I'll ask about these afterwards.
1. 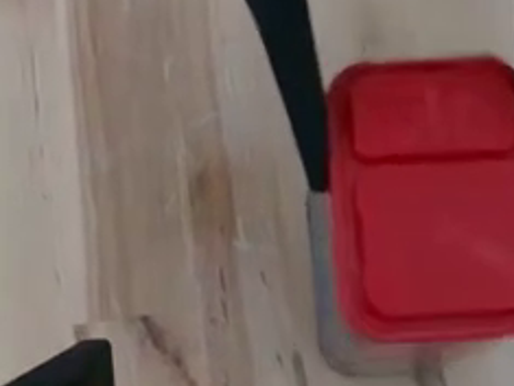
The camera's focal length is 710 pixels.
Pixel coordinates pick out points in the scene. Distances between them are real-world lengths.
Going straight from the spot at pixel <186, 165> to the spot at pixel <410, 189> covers 0.11 m.
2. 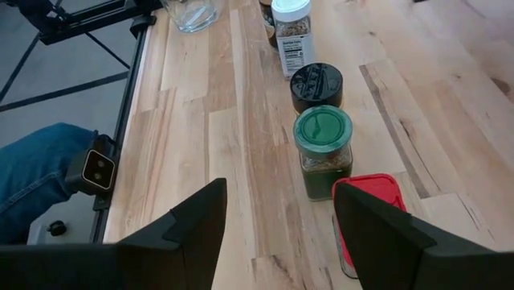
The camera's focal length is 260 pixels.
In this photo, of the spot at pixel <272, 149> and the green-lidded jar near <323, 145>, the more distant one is the spot at pixel <272, 149>.
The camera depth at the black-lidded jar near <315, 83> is 0.22 m.
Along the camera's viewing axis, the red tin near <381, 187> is 0.19 m out.
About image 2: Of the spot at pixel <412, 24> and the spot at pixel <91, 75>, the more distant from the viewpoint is the spot at pixel <91, 75>.
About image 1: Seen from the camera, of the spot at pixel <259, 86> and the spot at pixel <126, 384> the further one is the spot at pixel <259, 86>.
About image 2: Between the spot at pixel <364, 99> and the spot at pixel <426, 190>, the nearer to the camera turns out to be the spot at pixel <426, 190>.
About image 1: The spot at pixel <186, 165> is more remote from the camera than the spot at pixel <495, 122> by 0.09 m.
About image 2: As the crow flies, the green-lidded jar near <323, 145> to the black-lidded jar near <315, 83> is 0.06 m.
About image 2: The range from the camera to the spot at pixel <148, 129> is 0.40 m.
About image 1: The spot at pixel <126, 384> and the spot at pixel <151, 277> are 0.04 m apart.
